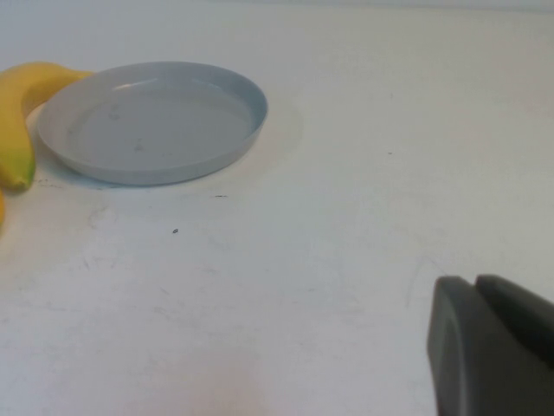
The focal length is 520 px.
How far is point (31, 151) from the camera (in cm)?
37.5
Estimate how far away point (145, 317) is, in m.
0.290
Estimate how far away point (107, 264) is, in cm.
32.2
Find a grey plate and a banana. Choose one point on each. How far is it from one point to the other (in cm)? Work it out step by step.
Grey plate: at (154, 123), depth: about 45.0 cm
Banana: at (28, 84), depth: about 43.8 cm
Gap across the image: about 10.5 cm
Depth gap = 45.0 - 43.8 = 1.2 cm
Distance = sqrt(gap across the image^2 + depth gap^2) = sqrt(10.5^2 + 1.2^2) = 10.6 cm
